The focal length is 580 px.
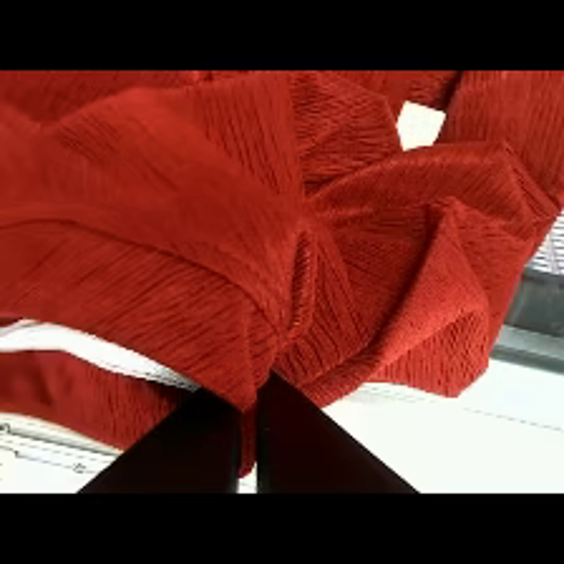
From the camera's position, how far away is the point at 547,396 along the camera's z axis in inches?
13.15

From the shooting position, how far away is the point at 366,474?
0.145 metres

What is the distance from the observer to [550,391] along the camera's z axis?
13.08 inches

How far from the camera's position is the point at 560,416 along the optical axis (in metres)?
0.339

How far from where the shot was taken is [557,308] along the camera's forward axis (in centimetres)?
30.8

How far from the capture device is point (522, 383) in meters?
0.332

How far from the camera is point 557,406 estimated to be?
0.336 m

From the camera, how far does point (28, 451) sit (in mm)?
398
